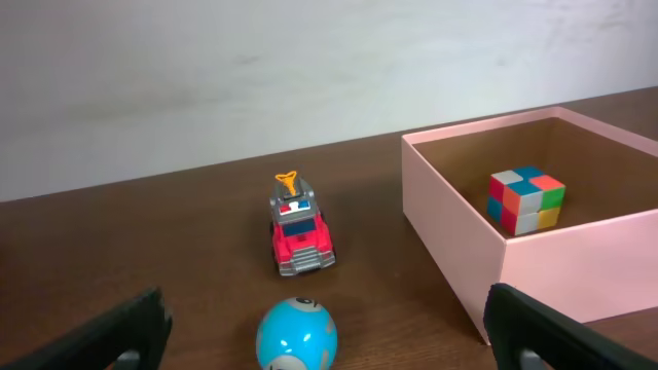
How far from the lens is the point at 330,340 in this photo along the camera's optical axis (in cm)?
23.5

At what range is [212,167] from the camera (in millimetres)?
620

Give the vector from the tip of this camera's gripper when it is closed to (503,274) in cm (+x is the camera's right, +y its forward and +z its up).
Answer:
(11.4, 12.1, -2.4)

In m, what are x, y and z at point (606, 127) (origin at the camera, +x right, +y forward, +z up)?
(0.273, 0.325, 0.057)

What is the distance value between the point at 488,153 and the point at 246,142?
413 millimetres

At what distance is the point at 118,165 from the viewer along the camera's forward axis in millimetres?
607

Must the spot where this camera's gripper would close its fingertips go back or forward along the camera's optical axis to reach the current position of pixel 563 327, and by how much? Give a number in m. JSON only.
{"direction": "back", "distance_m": 0.028}

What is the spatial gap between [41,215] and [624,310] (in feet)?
2.497

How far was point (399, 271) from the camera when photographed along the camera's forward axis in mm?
335

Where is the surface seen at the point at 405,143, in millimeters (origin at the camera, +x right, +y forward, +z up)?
(82, 359, 46)

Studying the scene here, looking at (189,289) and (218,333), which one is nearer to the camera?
(218,333)

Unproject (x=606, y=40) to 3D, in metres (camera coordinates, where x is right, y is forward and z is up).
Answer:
(0.513, 0.612, 0.270)

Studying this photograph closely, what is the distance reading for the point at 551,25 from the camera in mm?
586

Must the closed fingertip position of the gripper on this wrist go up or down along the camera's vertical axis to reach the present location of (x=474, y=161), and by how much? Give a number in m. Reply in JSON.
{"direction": "up", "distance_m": 0.062}

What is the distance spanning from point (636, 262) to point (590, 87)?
579 mm

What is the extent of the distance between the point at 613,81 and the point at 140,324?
0.871 m

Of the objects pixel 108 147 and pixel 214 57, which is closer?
pixel 214 57

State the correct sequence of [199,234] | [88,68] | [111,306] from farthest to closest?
[88,68]
[199,234]
[111,306]

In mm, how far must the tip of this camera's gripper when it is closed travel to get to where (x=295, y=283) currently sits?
256

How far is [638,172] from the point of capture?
0.296 m

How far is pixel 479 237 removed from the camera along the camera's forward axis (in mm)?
234

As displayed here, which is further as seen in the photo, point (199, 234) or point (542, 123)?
point (199, 234)

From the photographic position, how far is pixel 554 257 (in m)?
0.214

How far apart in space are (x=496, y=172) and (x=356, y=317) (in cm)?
24.6

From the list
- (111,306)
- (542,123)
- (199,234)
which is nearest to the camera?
(111,306)

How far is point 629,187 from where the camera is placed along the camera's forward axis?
308mm

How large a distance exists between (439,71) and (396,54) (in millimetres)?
88
